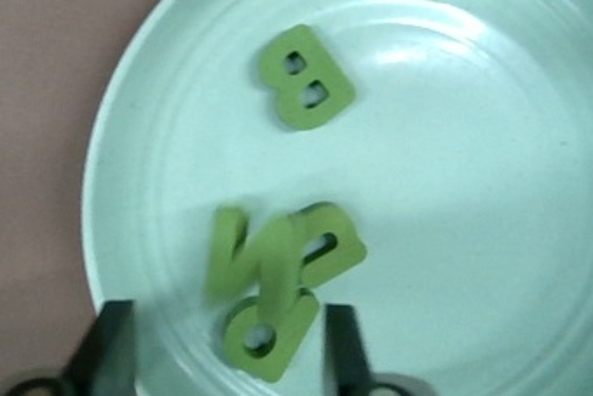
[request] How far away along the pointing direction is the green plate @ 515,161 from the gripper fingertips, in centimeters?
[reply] about 7.2 centimeters
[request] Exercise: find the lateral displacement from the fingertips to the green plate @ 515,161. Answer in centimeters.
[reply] right by 9.5 centimeters
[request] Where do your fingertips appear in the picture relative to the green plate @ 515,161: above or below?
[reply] below
